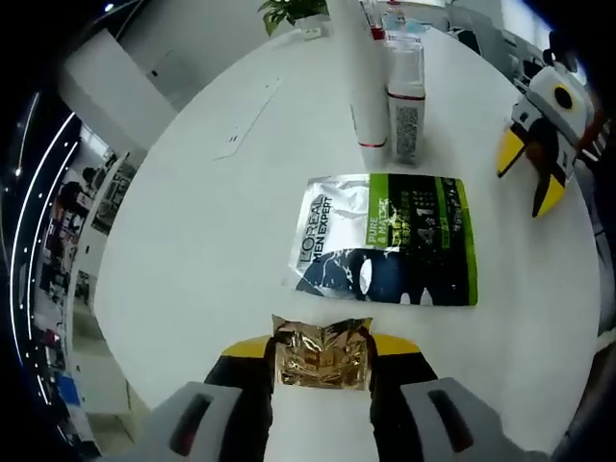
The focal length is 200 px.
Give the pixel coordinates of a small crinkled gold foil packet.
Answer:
(322, 354)

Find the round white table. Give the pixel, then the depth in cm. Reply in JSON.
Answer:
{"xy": [192, 241], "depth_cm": 22.0}

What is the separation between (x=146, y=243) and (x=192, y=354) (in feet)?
0.739

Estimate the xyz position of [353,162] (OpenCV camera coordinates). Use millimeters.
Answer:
(37, -82, 189)

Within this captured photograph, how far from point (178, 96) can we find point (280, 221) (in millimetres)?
3180

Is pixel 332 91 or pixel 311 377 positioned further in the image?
pixel 332 91

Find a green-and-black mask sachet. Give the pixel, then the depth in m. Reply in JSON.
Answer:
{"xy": [385, 241], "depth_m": 0.149}

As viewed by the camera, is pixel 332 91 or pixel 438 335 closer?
pixel 438 335

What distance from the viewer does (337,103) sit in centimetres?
23.8

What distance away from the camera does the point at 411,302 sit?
0.128 meters

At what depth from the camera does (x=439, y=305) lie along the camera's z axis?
121 millimetres

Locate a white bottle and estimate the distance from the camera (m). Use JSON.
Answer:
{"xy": [405, 106], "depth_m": 0.108}

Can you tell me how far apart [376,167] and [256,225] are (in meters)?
0.129

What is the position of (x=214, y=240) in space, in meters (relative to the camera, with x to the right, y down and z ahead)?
(-0.115, -0.004, 0.208)

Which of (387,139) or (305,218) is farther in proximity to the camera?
(305,218)

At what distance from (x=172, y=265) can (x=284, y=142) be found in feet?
0.707

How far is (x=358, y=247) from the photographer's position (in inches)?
6.05

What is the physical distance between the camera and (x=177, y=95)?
1733mm

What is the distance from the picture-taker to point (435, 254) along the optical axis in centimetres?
13.4

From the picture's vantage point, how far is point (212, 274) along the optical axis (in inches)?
7.52

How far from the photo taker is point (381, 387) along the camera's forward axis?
0.062m

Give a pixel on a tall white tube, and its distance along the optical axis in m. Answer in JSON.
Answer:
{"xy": [364, 87], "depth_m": 0.101}
